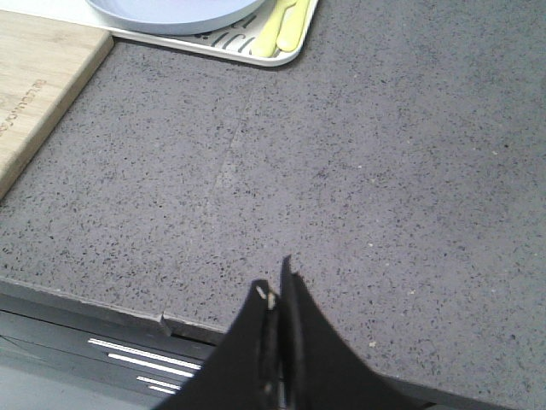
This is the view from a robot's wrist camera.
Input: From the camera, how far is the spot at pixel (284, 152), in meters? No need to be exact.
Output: Close to 0.36 m.
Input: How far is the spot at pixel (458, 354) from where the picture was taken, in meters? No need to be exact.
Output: Depth: 0.27 m.
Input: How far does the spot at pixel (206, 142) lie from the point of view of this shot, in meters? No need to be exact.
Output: Close to 0.37 m.
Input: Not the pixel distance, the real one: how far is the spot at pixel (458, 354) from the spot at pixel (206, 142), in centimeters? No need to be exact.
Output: Around 25 cm, point to point.
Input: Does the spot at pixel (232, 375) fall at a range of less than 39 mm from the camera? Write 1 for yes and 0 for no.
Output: 0
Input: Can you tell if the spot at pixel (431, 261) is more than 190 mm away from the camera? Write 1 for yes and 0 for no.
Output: 1
